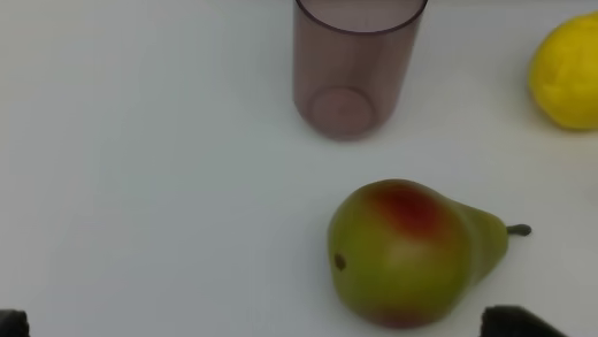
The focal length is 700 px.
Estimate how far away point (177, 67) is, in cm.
40.2
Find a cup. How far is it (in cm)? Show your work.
Position in the image: (357, 39)
Opposite edges: (294, 42), (413, 44)
Size in the image = √((413 − 294)² + (44 − 42)²) = 119 px
True size ≈ 5.5 cm
Distance = focal length × true size ÷ size in the image = 700 × 5.5 ÷ 119 = 32.4 cm
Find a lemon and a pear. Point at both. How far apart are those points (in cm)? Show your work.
Lemon: at (569, 70), depth ≈ 34.6 cm
Pear: at (408, 251), depth ≈ 27.7 cm
Offset across the image ≈ 12.4 cm
Depth offset = 34.6 − 27.7 = 6.9 cm
Distance = √(offset across the image² + depth offset²) = √(12.4² + 6.9²) = 14.2 cm
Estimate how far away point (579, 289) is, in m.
0.33
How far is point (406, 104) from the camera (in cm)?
38.6
